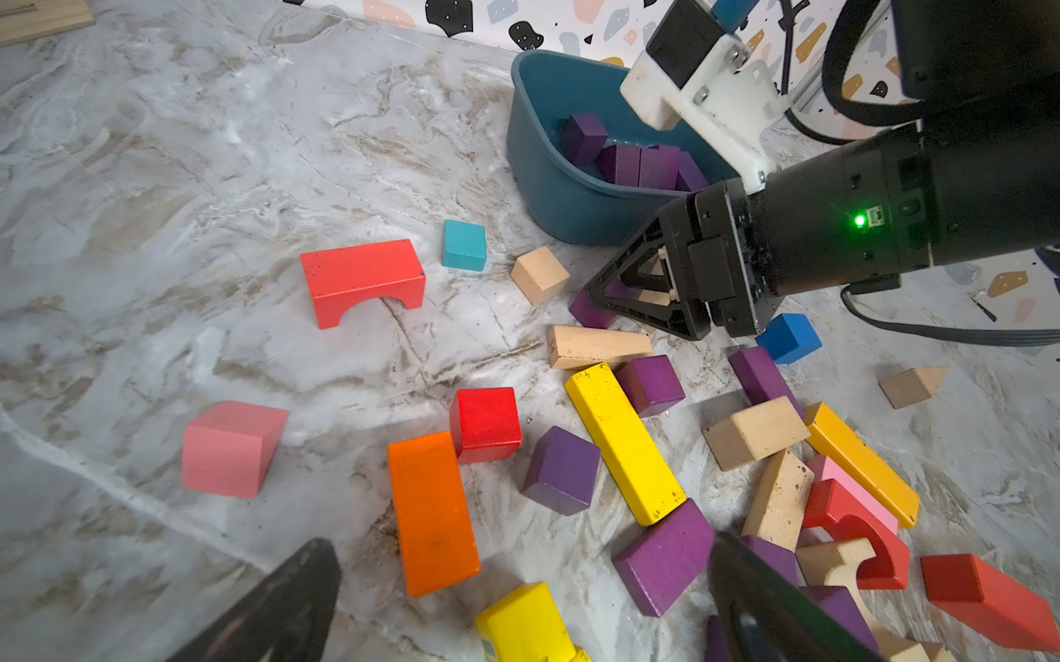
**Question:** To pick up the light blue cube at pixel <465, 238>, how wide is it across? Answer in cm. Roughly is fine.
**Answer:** 3

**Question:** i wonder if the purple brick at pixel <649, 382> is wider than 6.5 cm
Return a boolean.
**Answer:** false

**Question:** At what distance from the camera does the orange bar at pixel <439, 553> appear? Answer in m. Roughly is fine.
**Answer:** 0.15

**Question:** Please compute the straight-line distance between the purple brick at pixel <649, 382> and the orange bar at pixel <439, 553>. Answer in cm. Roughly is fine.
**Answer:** 14

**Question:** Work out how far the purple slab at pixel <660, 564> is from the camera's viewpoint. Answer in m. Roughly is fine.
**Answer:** 0.19

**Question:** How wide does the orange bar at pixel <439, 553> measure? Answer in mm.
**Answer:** 28

